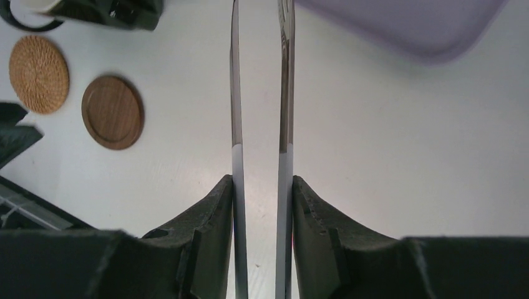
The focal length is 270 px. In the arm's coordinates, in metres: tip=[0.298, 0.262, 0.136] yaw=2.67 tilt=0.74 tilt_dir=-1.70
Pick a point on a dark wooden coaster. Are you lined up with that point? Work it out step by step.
Dark wooden coaster: pixel (113, 108)
Going straight down, the gripper lands at: (301, 141)
Error right in the image ≈ -0.228 m
Error up in the image ≈ 0.029 m
Image right, in the arm's axes = (cos(yaw), sin(yaw)) = (cos(2.67), sin(2.67)) = (-0.891, 0.454)
Image up, in the arm's axes = (-sin(yaw), cos(yaw)) = (-0.454, -0.891)
Move = error right × image right + error up × image up = -0.228 × (-0.891, 0.454) + 0.029 × (-0.454, -0.891) = (0.190, -0.129) m
New position = tip + move = (0.298, 0.262) + (0.190, -0.129) = (0.488, 0.133) m
Length of the move = √(0.190² + (-0.129)²) = 0.230 m
Lined up (within 0.02 m)? 0.230 ≥ 0.02, so no
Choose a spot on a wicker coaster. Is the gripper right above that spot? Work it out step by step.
Wicker coaster: pixel (39, 78)
Going straight down, the gripper lands at: (301, 141)
Error right in the image ≈ -0.342 m
Error up in the image ≈ 0.065 m
Image right, in the arm's axes = (cos(yaw), sin(yaw)) = (cos(2.67), sin(2.67)) = (-0.891, 0.454)
Image up, in the arm's axes = (-sin(yaw), cos(yaw)) = (-0.454, -0.891)
Move = error right × image right + error up × image up = -0.342 × (-0.891, 0.454) + 0.065 × (-0.454, -0.891) = (0.275, -0.213) m
New position = tip + move = (0.298, 0.262) + (0.275, -0.213) = (0.573, 0.049) m
Length of the move = √(0.275² + (-0.213)²) = 0.348 m
Lined up (within 0.02 m)? 0.348 ≥ 0.02, so no
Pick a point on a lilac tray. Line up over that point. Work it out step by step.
Lilac tray: pixel (430, 29)
Going straight down, the gripper lands at: (301, 141)
Error right in the image ≈ 0.104 m
Error up in the image ≈ 0.100 m
Image right, in the arm's axes = (cos(yaw), sin(yaw)) = (cos(2.67), sin(2.67)) = (-0.891, 0.454)
Image up, in the arm's axes = (-sin(yaw), cos(yaw)) = (-0.454, -0.891)
Move = error right × image right + error up × image up = 0.104 × (-0.891, 0.454) + 0.100 × (-0.454, -0.891) = (-0.138, -0.042) m
New position = tip + move = (0.298, 0.262) + (-0.138, -0.042) = (0.160, 0.220) m
Length of the move = √((-0.138)² + (-0.042)²) = 0.144 m
Lined up already (within 0.02 m)? 0.144 ≥ 0.02, so no
